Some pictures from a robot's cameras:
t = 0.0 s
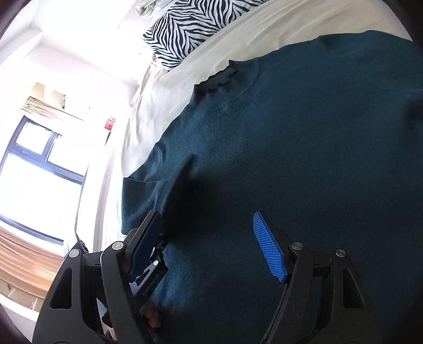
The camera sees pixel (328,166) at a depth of 129 mm.
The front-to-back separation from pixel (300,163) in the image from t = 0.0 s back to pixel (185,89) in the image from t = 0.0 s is 295 mm.
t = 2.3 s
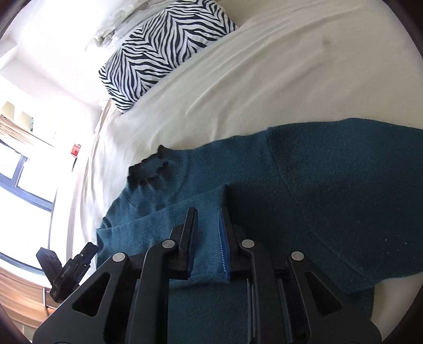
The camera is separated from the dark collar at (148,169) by 270 mm.
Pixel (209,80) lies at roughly 333 mm from the camera.
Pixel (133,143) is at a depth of 418 mm.
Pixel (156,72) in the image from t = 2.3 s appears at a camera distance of 548 mm.
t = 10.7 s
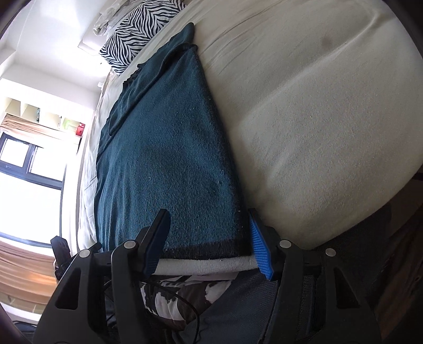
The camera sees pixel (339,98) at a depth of 95 mm.
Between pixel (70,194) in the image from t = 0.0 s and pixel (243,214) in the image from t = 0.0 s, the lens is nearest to pixel (243,214) in the image from t = 0.0 s.
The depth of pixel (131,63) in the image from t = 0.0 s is 1894 mm.
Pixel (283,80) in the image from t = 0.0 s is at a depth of 198 mm.
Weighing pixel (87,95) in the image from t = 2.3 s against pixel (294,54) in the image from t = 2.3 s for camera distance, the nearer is pixel (294,54) in the image from t = 2.3 s.
